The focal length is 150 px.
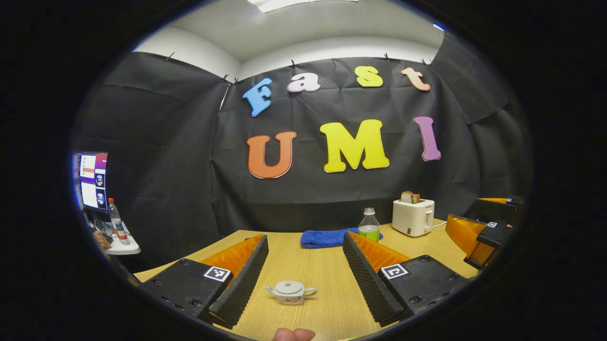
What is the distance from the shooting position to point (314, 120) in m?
0.801

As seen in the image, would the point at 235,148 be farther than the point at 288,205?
Yes

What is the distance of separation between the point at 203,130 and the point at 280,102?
1.874 ft

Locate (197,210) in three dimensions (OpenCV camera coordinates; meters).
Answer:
(-0.647, 0.255, 0.728)

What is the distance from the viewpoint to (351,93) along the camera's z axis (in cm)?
76.9

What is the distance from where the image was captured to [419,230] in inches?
15.89

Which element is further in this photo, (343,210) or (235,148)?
(235,148)

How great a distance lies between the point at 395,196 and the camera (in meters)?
0.644

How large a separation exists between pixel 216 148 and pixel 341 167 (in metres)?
0.806

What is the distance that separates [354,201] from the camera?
69.0 centimetres

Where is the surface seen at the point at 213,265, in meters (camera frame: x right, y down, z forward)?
(-0.064, 0.074, 0.072)

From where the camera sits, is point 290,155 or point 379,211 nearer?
point 379,211

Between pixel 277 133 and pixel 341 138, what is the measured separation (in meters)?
0.374

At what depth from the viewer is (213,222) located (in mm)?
796

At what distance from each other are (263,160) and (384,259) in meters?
0.823

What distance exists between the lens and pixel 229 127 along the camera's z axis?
91.1cm

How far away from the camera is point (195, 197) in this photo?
73.2cm

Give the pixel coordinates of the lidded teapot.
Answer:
(289, 292)
